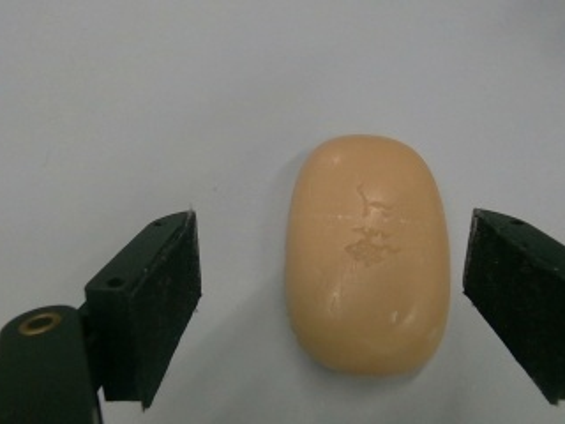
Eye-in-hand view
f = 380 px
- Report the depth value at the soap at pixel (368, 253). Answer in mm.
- around 126 mm
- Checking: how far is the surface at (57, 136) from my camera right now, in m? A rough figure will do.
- around 0.19 m
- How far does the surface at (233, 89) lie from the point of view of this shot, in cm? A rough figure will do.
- around 20 cm
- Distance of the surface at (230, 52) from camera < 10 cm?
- nope
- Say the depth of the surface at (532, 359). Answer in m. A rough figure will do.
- around 0.07 m
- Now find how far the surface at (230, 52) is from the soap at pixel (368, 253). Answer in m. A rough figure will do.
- around 0.14 m
